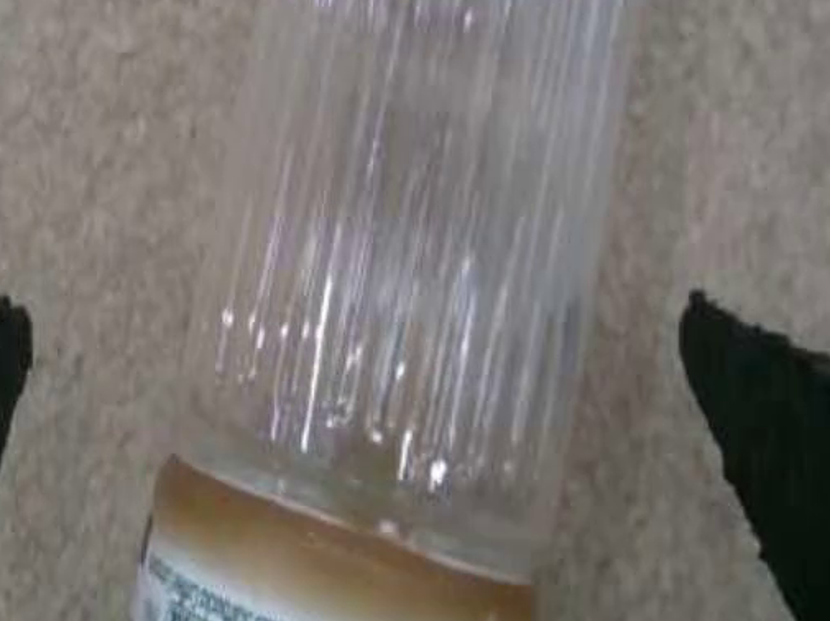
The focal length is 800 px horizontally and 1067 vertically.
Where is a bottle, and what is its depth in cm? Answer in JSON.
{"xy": [308, 390], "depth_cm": 14.3}
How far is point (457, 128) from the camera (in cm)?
14.2
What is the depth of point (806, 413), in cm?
9.4
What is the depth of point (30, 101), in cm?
16.3
